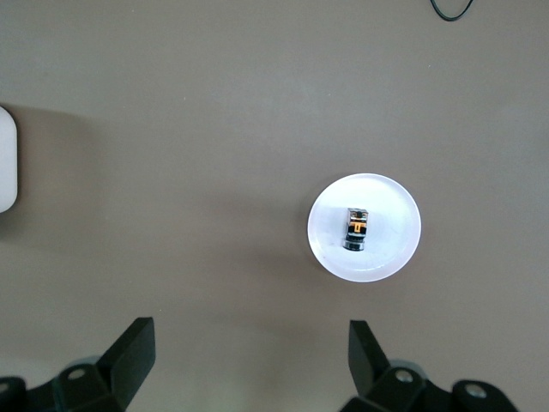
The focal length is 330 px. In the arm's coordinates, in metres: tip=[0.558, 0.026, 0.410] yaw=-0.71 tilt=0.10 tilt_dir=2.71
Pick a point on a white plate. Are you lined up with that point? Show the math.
White plate: pixel (393, 233)
Going straight down, the gripper lands at: (290, 207)
Offset right in the image: about 0.175 m
Offset up in the image: about -0.044 m
Image right, in the arm's axes = (cos(yaw), sin(yaw)) = (cos(-0.71), sin(-0.71)) = (0.758, -0.652)
Image up, in the arm's axes = (-sin(yaw), cos(yaw)) = (0.652, 0.758)
Move = offset right * image right + offset up * image up = 0.175 * (0.758, -0.652) + (-0.044) * (0.652, 0.758) = (0.104, -0.147) m
Goal = tip + move = (0.558, 0.026) + (0.104, -0.147) = (0.662, -0.121) m
Length of the move = sqrt(0.104^2 + (-0.147)^2) = 0.180 m
Lined up (within 0.02 m)? 0.180 >= 0.02, so no
